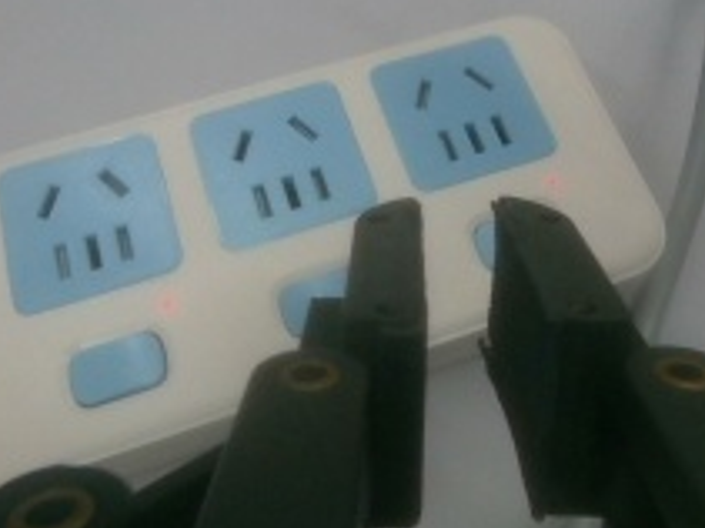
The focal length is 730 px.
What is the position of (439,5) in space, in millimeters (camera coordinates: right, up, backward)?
(26, 76, -208)

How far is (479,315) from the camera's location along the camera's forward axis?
0.15m

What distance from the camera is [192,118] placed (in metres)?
0.16

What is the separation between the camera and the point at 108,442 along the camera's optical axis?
14.0 cm

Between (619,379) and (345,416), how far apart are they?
1.12 inches

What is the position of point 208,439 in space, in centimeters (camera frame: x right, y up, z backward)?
(-2.8, -3.4, -14.8)

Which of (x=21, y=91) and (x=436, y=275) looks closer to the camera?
(x=436, y=275)

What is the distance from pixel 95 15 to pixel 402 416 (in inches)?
6.92

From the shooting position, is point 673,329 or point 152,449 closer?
point 152,449

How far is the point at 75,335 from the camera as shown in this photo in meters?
0.15

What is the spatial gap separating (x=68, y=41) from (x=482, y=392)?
0.486 ft

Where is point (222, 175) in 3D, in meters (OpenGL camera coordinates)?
(-0.028, 0.019, -0.156)

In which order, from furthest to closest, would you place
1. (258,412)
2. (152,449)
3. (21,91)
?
(21,91), (152,449), (258,412)

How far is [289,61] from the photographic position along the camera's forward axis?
0.20m

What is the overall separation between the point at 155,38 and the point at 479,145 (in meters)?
0.10

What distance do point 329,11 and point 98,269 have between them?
104 millimetres

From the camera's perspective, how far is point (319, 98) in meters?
0.16

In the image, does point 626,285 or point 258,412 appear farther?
point 626,285

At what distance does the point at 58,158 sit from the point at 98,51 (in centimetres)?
5.8

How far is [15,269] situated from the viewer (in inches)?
5.93

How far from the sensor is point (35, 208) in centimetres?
15.5

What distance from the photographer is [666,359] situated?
73 mm

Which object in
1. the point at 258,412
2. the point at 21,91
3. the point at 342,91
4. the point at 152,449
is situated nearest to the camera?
the point at 258,412
